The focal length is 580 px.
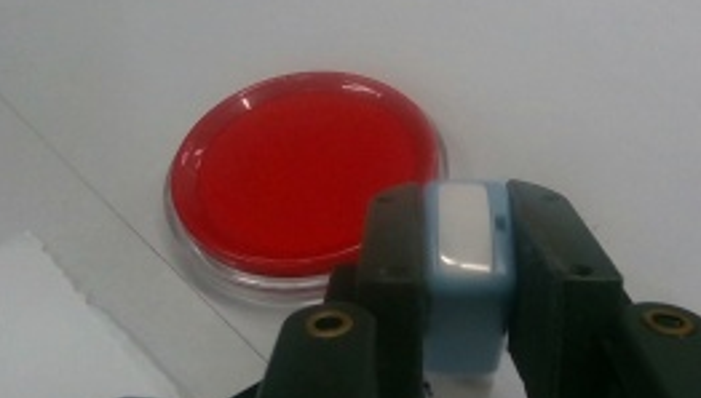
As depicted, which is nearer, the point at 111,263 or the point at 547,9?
the point at 111,263

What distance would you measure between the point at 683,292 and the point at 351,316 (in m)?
0.112

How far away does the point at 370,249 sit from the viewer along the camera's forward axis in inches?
3.20

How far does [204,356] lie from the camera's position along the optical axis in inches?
5.88

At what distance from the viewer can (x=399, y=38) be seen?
225mm

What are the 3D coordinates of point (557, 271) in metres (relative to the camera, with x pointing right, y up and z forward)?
(0.026, -0.009, 0.071)

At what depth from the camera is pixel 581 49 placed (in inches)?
8.26

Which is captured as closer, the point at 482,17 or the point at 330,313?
the point at 330,313

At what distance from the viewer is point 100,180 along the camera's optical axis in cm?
19.3

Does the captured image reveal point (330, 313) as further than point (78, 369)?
No

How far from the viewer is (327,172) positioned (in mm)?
167

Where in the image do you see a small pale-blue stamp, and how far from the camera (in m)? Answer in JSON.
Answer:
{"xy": [464, 281], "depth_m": 0.085}

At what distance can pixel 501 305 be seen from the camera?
0.086 meters

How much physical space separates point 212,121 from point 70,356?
0.246 feet

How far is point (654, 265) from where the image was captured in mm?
149

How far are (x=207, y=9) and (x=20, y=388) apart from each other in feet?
0.535

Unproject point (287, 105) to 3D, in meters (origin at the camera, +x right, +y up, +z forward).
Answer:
(-0.019, 0.029, 0.186)

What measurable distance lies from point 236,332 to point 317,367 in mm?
95
